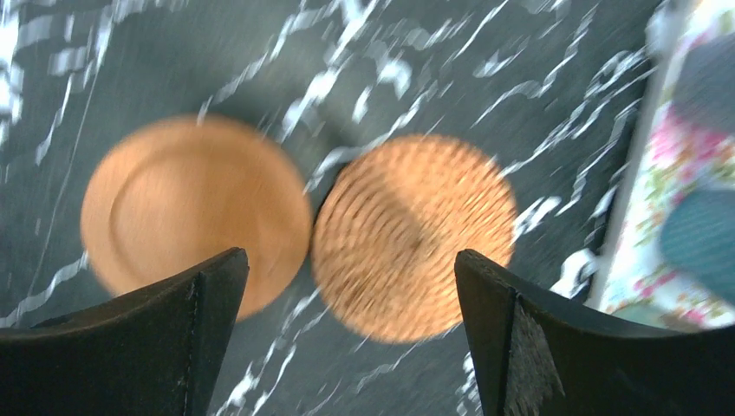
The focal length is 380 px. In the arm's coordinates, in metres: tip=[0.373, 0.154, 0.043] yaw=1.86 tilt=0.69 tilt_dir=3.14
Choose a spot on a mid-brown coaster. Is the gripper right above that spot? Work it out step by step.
Mid-brown coaster: pixel (419, 204)
Going straight down, the gripper lands at: (336, 236)
Offset right in the picture ≈ 0.042 m
Offset up in the picture ≈ 0.014 m
Picture right, in the arm's axes = (cos(yaw), sin(yaw)) = (cos(1.86), sin(1.86)) = (-0.285, 0.958)
Picture up, in the arm's axes = (-sin(yaw), cos(yaw)) = (-0.958, -0.285)
Move = offset right × picture right + offset up × picture up = 0.042 × (-0.285, 0.958) + 0.014 × (-0.958, -0.285) = (-0.025, 0.036) m
Target = tip + move = (0.373, 0.154) + (-0.025, 0.036) = (0.348, 0.190) m
Distance to move = √((-0.025)² + 0.036²) = 0.044 m
Lined up (within 0.02 m)? 0.044 ≥ 0.02, so no
